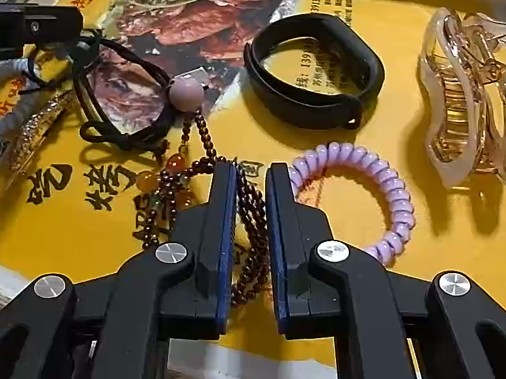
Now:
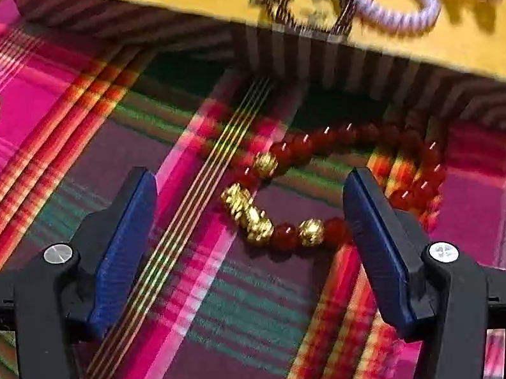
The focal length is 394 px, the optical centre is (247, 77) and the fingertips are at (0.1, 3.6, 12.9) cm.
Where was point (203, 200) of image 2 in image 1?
out of view
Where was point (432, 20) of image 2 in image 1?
[403, 244]
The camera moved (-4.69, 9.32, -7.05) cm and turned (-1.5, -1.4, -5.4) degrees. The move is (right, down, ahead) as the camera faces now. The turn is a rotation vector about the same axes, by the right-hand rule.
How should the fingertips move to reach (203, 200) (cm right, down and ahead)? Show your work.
In image 1: out of view, so can't triangulate
Estimated depth ≈ 14.3 cm
Right of the camera ≈ -1.7 cm
Down from the camera ≈ 4.7 cm
From the fingertips = (right, down, depth) - fingertips = (-1.7, 4.7, 14.3) - (0.1, 3.6, 12.9) = (-1.8, 1.1, 1.4) cm
Would closing now pinch that exact spot? maybe
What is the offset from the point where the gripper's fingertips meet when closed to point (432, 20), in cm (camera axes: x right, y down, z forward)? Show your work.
In image 1: (403, 244)
Lens distortion: too large to triangulate
Estimated depth ≈ 19.4 cm
Right of the camera ≈ 10.0 cm
Down from the camera ≈ -3.1 cm
From the fingertips = (right, down, depth) - fingertips = (10.0, -3.1, 19.4) - (0.1, 3.6, 12.9) = (9.9, -6.7, 6.5) cm
Would closing now pinch that exact spot? no
